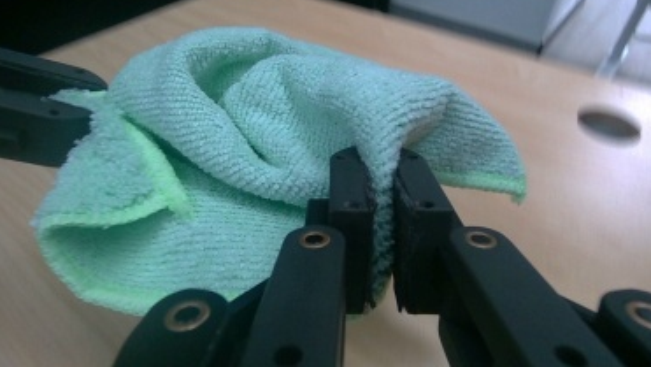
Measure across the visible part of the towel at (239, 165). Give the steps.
Real size ≈ 13.2 cm
Edges: (57, 181), (511, 143)
Apparent size = √((511 - 57)² + (181 - 143)²) = 456 px
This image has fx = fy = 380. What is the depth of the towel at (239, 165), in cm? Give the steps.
Distance = focal length · real size / apparent size = 380 · 13.2 / 456 = 11.0 cm
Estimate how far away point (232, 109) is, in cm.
11.2
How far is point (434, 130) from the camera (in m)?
0.12
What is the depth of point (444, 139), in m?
0.12
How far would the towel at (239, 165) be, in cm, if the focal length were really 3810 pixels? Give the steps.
Distance = focal length · real size / apparent size = 3810 · 13.2 / 456 = 110.3 cm
